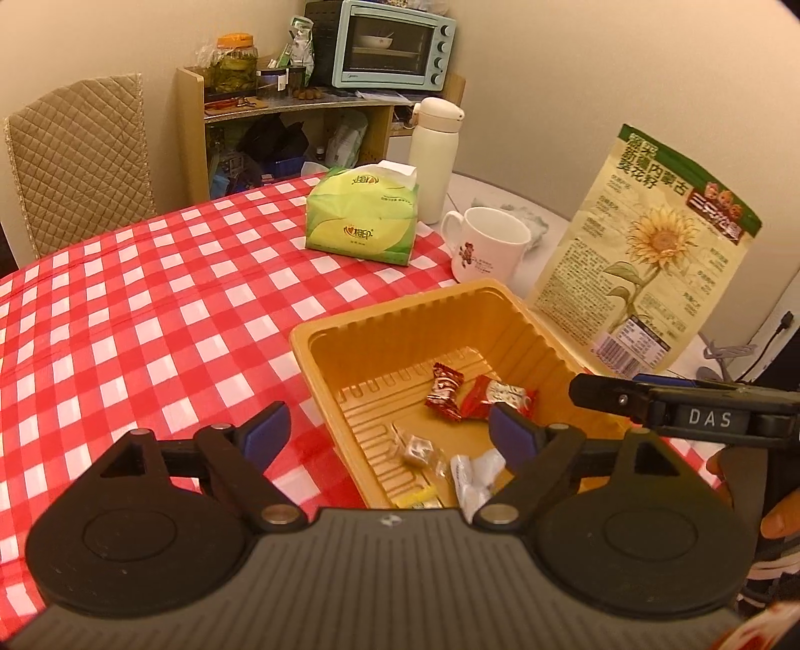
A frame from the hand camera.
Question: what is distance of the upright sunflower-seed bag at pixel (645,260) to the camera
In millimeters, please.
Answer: About 326 millimeters.

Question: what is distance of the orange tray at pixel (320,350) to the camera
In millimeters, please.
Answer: About 284 millimeters.

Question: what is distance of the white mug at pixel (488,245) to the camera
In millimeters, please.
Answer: About 397 millimeters.

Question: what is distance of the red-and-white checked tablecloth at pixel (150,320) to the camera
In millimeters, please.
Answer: About 337 millimeters.

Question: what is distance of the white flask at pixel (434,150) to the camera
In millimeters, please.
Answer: About 481 millimeters.

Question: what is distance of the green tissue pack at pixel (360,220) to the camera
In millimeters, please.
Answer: About 424 millimeters.

